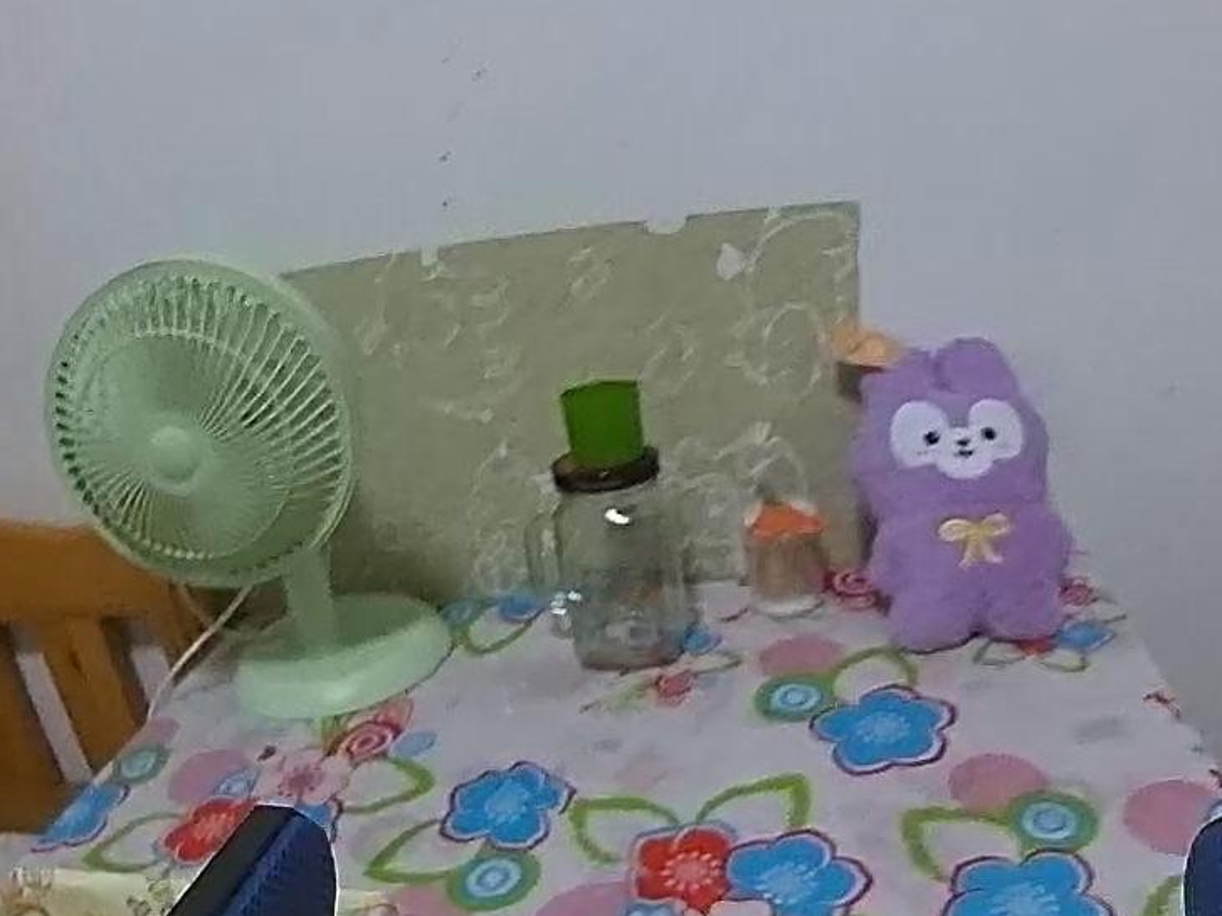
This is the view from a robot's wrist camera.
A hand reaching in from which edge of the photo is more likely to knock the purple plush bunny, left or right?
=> right
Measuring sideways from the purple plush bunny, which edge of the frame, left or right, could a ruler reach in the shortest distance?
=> right
